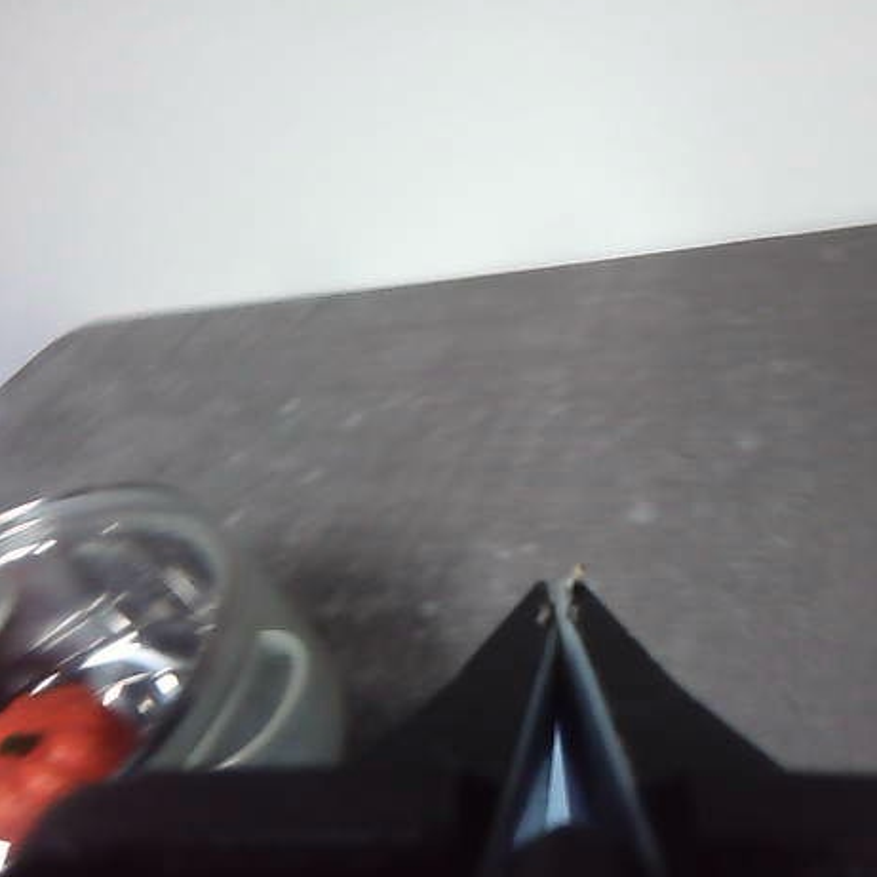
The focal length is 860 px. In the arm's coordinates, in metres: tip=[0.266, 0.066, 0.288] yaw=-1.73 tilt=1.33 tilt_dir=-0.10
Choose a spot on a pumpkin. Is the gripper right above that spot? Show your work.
Pumpkin: pixel (21, 752)
Spot straight below the gripper: below the picture
Offset right in the picture ≈ -0.276 m
Offset up in the picture ≈ 0.130 m
Picture right, in the arm's axes = (cos(yaw), sin(yaw)) = (cos(-1.73), sin(-1.73)) = (-0.159, -0.987)
Picture up, in the arm's axes = (-sin(yaw), cos(yaw)) = (0.987, -0.159)
Move = offset right · picture right + offset up · picture up = -0.276 · (-0.159, -0.987) + 0.130 · (0.987, -0.159) = (0.172, 0.252) m
New position = tip + move = (0.266, 0.066) + (0.172, 0.252) = (0.438, 0.318) m
Length of the move = √(0.172² + 0.252²) = 0.305 m
Lined up (within 0.02 m)? 0.305 ≥ 0.02, so no
